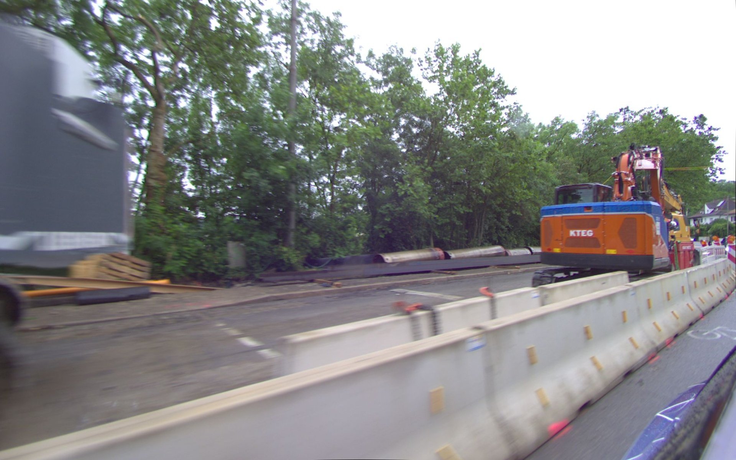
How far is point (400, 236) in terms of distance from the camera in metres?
19.8

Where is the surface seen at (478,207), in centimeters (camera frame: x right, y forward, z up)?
(672, 2204, 103)

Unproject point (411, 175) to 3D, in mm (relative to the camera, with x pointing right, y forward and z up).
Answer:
(2082, 16410, 2081)

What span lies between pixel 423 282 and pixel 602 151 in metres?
31.2

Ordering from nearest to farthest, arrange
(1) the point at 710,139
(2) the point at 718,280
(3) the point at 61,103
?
(3) the point at 61,103 → (2) the point at 718,280 → (1) the point at 710,139

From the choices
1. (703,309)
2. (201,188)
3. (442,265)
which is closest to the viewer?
(703,309)

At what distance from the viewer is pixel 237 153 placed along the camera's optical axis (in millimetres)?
12111

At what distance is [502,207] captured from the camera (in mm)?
19722

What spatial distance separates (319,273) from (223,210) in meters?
4.57

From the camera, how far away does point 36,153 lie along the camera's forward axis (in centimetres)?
254

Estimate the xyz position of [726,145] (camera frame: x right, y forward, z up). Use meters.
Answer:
(36.68, 38.38, 7.75)

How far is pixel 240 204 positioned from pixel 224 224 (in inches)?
32.0

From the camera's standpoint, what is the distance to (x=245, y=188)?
508 inches

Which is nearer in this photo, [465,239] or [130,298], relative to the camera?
[130,298]

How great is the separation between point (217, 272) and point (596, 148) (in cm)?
3268

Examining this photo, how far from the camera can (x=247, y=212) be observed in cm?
1288

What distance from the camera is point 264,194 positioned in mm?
11401

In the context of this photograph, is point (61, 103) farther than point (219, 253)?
No

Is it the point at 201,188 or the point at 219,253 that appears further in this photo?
the point at 201,188

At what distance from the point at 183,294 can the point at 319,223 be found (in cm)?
760

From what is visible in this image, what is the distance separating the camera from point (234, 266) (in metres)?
11.8

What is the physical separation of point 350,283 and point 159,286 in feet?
15.2

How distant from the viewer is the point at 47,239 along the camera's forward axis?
2.65m
